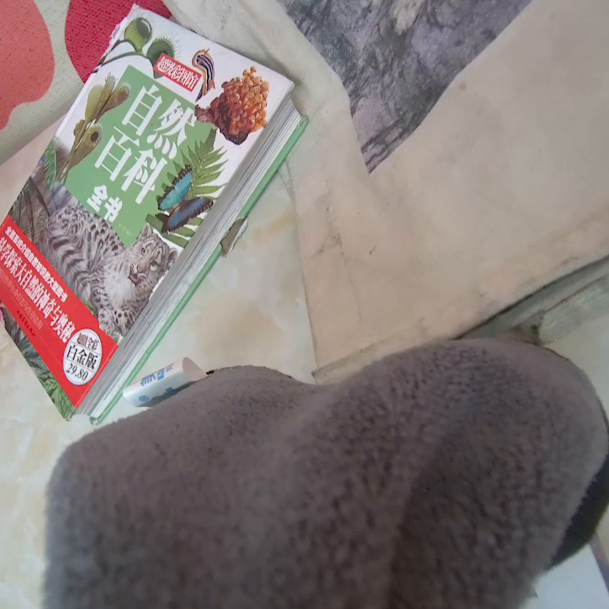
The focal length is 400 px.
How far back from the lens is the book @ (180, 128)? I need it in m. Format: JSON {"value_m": 0.276}
